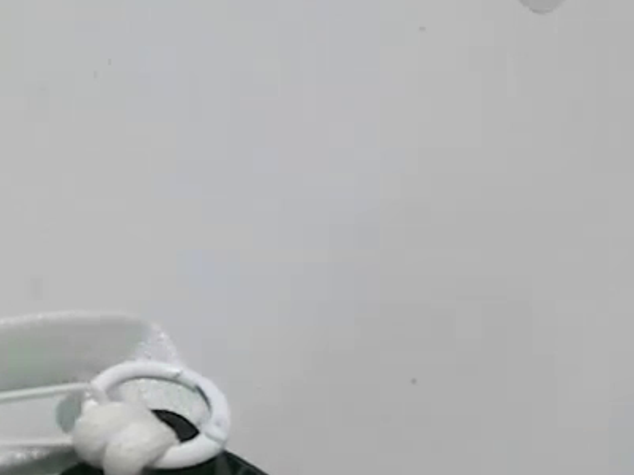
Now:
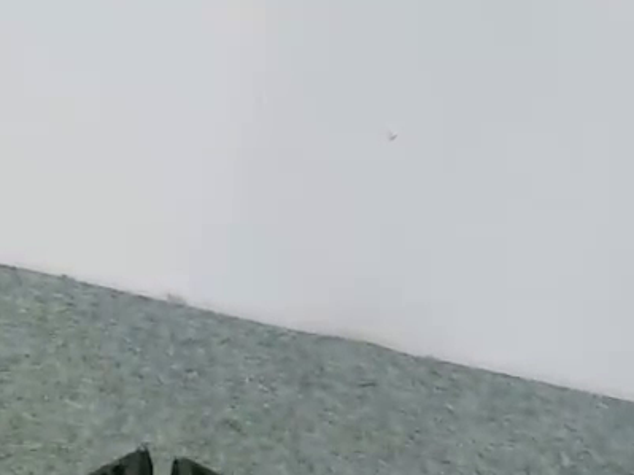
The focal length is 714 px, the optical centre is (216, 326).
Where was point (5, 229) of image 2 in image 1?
[49, 313]
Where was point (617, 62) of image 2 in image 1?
[584, 367]
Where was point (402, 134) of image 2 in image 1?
[404, 359]
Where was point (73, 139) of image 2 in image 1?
[140, 265]
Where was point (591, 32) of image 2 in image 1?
[571, 338]
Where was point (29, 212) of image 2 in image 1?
[76, 307]
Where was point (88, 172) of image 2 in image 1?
[140, 294]
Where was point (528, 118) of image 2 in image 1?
[505, 383]
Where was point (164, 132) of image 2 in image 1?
[216, 287]
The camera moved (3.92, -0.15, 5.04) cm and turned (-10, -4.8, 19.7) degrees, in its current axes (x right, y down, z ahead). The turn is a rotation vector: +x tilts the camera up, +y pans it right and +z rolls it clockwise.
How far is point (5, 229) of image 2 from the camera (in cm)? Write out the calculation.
Match in image 1: (49, 313)
Lens distortion: small
With the camera's turn undone = (49, 313) rotated by (10, 4.8, -19.7) degrees = (93, 238)
Shift in x = 93 − 5 = 88 px
Pixels from centre = 93 − 216 = -123 px
Depth = (focal length × move right − pixels from centre × move ahead) / shift = (714 × 3.92 − (-123) × 5.04) / 88 = (2798.88 − (-619.92)) / 88 = 3418.8 / 88 = 38.9 cm
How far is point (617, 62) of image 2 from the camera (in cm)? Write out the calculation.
Match in image 1: (584, 367)
Lens distortion: small
With the camera's turn undone = (584, 367) rotated by (10, 4.8, -19.7) degrees = (641, 96)
Shift in y = 96 − 62 = 34 px
Pixels from centre = 96 − 326 = -230 px
Depth = (focal length × move down − pixels from centre × move ahead) / shift = (714 × (-0.15) − (-230) × 5.04) / 34 = (-107.1 − (-1159.2)) / 34 = 1052.1 / 34 = 30.9 cm
